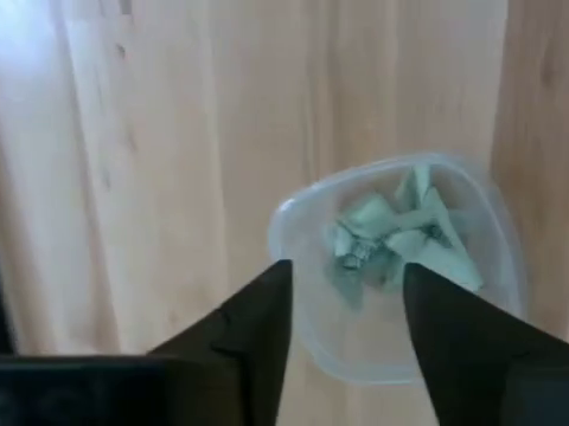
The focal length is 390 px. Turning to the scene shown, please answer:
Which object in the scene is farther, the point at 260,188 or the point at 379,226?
the point at 260,188

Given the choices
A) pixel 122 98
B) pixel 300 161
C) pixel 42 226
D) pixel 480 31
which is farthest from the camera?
pixel 42 226

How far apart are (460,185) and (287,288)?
0.396 ft

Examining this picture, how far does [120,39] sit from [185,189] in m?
0.09

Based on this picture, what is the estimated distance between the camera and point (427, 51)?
0.560 feet

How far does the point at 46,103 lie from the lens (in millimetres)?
249

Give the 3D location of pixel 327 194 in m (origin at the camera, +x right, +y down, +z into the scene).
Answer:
(0.023, -0.010, 0.201)

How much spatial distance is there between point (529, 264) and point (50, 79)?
28.7 cm

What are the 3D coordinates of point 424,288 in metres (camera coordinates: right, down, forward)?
(0.033, 0.018, 0.087)

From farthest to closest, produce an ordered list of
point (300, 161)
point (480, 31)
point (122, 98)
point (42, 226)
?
point (42, 226) → point (122, 98) → point (300, 161) → point (480, 31)

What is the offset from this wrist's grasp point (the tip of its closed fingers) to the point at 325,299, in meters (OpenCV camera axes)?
(0.002, 0.027, 0.098)

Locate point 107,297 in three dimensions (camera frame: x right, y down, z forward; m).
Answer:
(-0.118, 0.057, 0.268)

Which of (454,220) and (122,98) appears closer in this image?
(454,220)

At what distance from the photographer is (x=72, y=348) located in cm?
28.9

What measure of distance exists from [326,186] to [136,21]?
0.446 ft

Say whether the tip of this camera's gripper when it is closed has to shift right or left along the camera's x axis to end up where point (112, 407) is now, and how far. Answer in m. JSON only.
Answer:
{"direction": "left", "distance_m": 0.036}

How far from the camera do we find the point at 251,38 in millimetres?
196

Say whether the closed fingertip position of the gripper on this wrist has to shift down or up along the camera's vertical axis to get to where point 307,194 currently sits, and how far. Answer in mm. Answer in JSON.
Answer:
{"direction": "up", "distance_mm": 30}

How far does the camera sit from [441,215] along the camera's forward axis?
0.17 m

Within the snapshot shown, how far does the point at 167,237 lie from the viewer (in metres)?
0.24

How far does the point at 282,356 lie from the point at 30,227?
25.4 cm

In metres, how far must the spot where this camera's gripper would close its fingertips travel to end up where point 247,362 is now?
0.05

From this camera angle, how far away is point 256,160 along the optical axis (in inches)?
8.31

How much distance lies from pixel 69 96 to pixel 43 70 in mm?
22

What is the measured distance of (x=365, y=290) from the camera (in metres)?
0.20

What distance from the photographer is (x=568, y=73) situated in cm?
15.3
